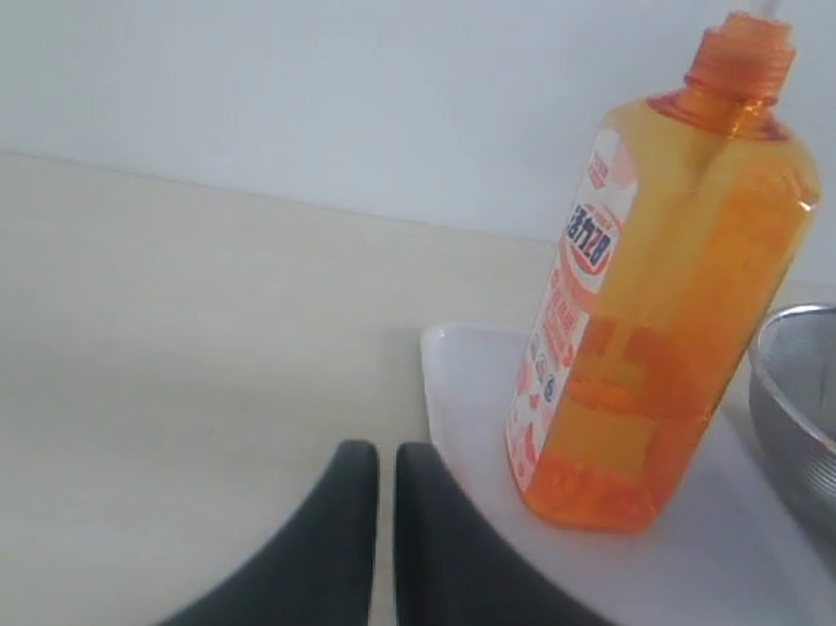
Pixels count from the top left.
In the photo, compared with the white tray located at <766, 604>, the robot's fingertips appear higher.
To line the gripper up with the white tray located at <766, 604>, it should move 17.2 cm right and 17.4 cm down.
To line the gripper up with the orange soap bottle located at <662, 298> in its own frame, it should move 10.4 cm right and 2.2 cm down.
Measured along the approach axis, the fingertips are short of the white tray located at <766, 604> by 18.0 cm.
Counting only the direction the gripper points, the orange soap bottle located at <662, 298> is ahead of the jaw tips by 17.8 cm.
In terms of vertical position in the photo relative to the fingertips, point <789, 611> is further down.
